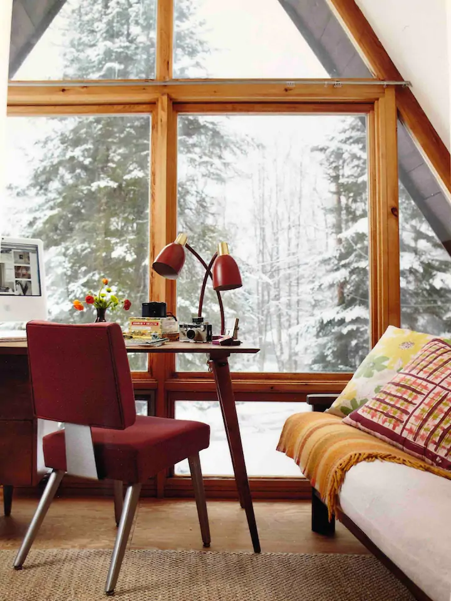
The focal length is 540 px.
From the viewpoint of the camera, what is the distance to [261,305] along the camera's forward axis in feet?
9.39

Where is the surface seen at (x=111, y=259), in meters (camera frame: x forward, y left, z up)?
(2.88, 0.61, 0.22)

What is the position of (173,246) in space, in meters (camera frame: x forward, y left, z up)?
(2.31, 0.22, 0.23)

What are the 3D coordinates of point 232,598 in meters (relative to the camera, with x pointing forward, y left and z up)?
(1.73, -0.02, -0.96)

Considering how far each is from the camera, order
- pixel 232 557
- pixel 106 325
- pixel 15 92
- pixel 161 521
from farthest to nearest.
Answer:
pixel 15 92 → pixel 161 521 → pixel 232 557 → pixel 106 325

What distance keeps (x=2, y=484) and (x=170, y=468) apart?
843mm

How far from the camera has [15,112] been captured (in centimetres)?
289

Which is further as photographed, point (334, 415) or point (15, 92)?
point (15, 92)

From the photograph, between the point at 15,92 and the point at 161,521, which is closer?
the point at 161,521

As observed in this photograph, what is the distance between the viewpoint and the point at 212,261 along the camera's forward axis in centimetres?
239

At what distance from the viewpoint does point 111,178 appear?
2900 mm

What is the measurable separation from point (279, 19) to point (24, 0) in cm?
138

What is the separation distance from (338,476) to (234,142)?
1.90 metres

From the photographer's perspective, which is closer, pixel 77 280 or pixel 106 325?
pixel 106 325

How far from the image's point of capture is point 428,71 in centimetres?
258

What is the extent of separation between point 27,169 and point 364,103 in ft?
6.07

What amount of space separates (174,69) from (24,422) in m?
1.96

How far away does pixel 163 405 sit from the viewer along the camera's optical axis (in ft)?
9.09

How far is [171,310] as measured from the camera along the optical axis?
9.27 ft

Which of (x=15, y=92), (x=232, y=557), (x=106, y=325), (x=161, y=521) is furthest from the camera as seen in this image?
(x=15, y=92)

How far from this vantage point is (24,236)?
288 centimetres

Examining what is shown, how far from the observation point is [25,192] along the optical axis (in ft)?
9.47

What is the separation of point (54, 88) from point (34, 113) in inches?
6.8
